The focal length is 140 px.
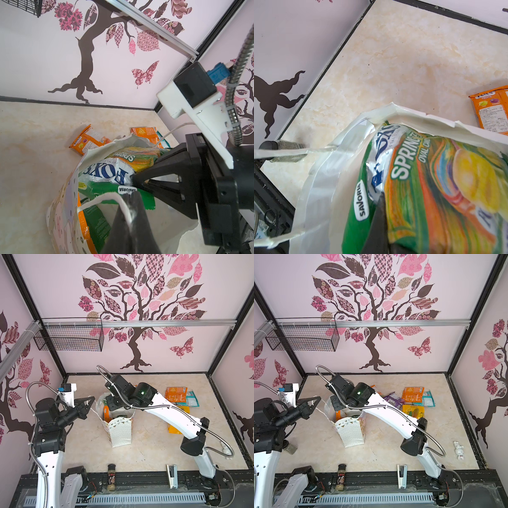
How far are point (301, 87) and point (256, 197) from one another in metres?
0.349

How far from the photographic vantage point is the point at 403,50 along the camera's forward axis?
0.446 m

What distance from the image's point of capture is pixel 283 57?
0.437 m

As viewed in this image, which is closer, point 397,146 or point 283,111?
point 397,146

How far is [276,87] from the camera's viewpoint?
46.4 cm

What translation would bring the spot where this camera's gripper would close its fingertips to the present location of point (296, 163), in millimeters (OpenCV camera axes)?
(-255, 54, 352)

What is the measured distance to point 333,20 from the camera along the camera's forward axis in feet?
1.636

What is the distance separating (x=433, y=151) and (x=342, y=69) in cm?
47.0

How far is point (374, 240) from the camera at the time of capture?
0.062 meters

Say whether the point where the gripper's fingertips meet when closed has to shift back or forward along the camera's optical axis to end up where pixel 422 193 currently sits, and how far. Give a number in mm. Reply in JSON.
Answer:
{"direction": "back", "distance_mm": 25}

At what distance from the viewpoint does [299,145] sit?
0.441m

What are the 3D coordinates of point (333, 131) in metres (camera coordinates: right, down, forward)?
(-0.142, 0.013, 0.442)

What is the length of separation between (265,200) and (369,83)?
44.7 cm

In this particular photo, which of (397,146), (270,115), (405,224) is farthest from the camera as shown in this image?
(270,115)

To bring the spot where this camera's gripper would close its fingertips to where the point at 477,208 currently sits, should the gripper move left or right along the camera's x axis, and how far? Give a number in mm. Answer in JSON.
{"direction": "right", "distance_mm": 43}

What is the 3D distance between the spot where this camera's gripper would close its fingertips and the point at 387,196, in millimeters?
24

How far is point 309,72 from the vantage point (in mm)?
526

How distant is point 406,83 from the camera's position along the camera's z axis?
0.420 metres

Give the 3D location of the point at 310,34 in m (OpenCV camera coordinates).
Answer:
(-0.227, -0.281, 0.462)

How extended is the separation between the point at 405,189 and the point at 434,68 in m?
0.413

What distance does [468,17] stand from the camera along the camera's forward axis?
428 mm

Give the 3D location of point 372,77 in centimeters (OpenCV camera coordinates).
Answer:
(-2.7, -15.0, 45.2)

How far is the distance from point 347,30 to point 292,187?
0.556m

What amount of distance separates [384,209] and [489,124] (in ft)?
1.121

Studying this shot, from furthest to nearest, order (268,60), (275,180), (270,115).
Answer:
(270,115) > (275,180) > (268,60)

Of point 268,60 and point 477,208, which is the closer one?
point 477,208

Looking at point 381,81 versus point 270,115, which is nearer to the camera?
point 381,81
